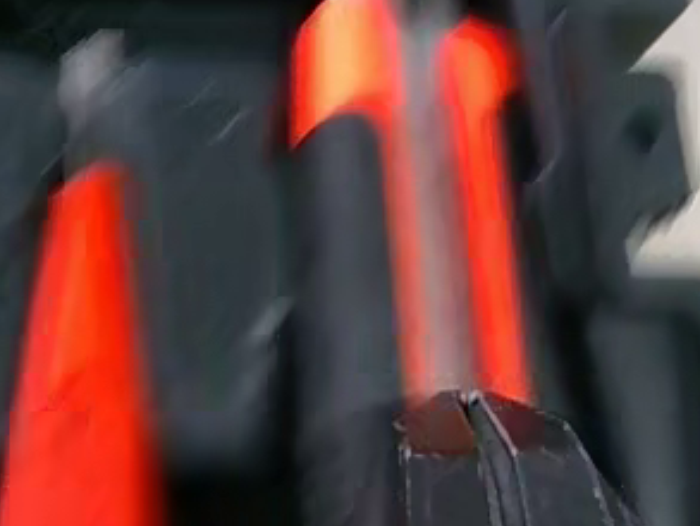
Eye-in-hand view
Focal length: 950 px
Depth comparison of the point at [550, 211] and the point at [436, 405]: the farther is the point at [550, 211].
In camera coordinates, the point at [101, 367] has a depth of 4.3 inches.
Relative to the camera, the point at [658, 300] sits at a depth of 4.4 inches.
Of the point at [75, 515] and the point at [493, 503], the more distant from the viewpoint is the point at [75, 515].
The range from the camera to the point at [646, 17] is 4.9 inches.
